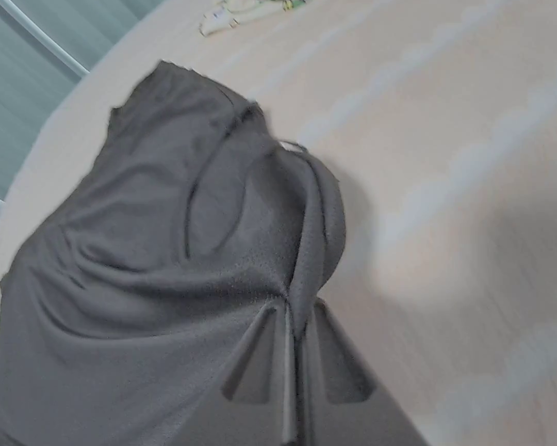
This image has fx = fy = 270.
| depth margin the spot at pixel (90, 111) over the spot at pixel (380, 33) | 355 mm. |
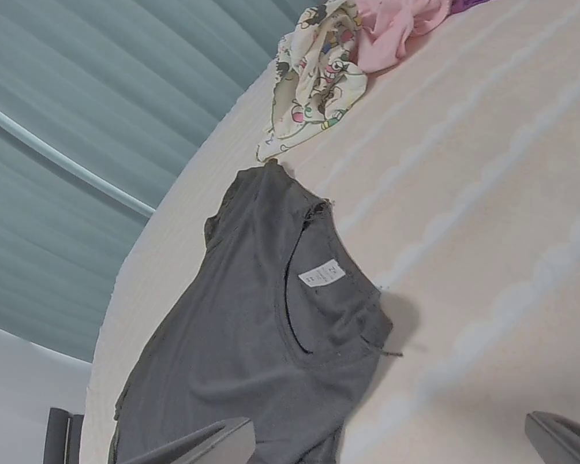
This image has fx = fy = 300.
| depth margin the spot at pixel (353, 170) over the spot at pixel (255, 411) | 74 mm. |
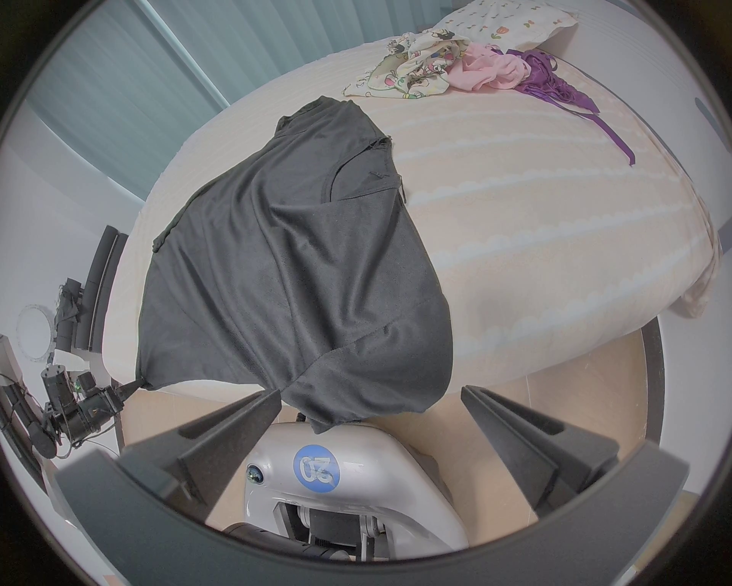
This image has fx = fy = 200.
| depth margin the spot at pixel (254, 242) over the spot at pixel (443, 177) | 33 mm. |
